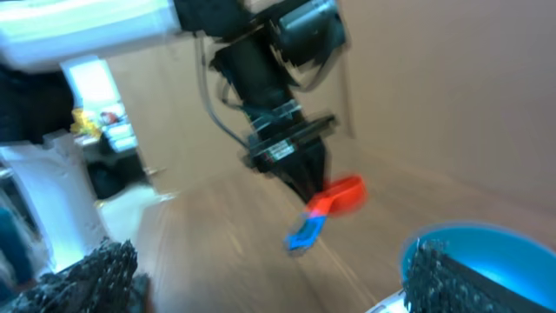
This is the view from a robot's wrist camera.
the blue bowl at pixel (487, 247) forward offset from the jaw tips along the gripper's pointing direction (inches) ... 8.7
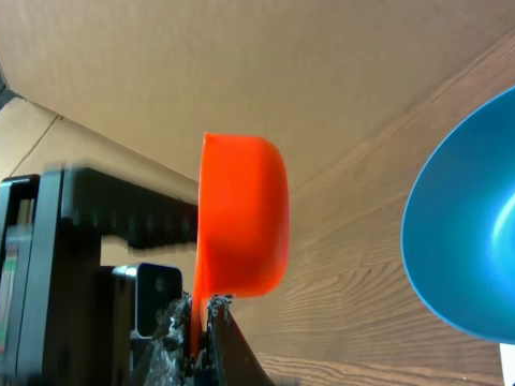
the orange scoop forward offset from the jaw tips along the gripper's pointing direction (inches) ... 0.6
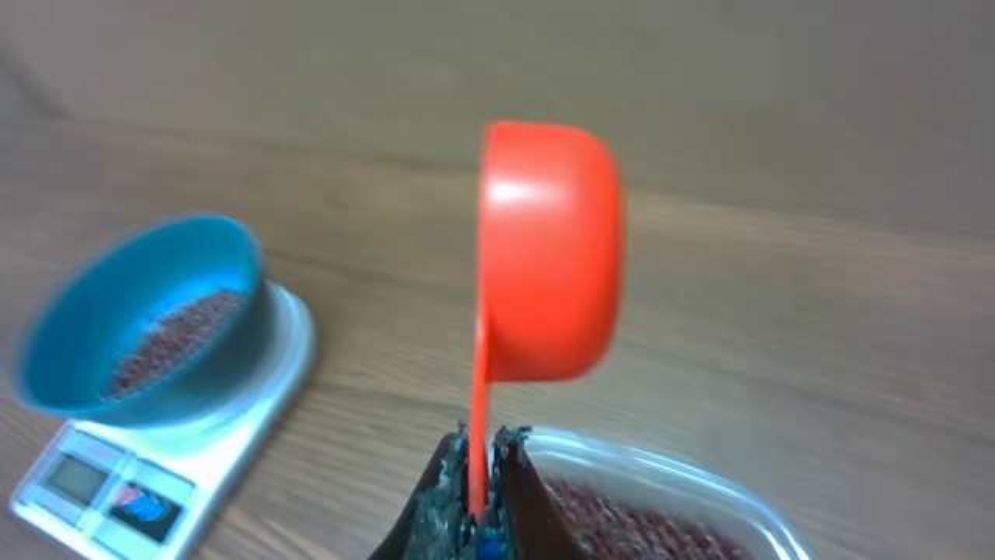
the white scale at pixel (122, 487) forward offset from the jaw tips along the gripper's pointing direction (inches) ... 7.2
